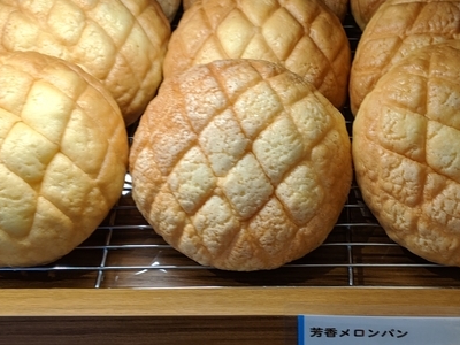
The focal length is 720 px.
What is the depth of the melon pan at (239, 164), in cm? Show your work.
Endpoints: (129, 164), (351, 164)
Actual size ≈ 11.0 cm
Size in pixels = 351 - 129 = 222 px
Depth = focal length · actual size / size in pixels = 720 · 11.0 / 222 = 35.7 cm
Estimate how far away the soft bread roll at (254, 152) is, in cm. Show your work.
Endpoints: (129, 165), (352, 165)
Actual size ≈ 11.0 cm
Size in pixels = 352 - 129 = 223 px
Depth = focal length · actual size / size in pixels = 720 · 11.0 / 223 = 35.5 cm
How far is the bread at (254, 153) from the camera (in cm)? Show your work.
Endpoints: (128, 165), (352, 165)
Actual size ≈ 11.0 cm
Size in pixels = 352 - 128 = 224 px
Depth = focal length · actual size / size in pixels = 720 · 11.0 / 224 = 35.4 cm
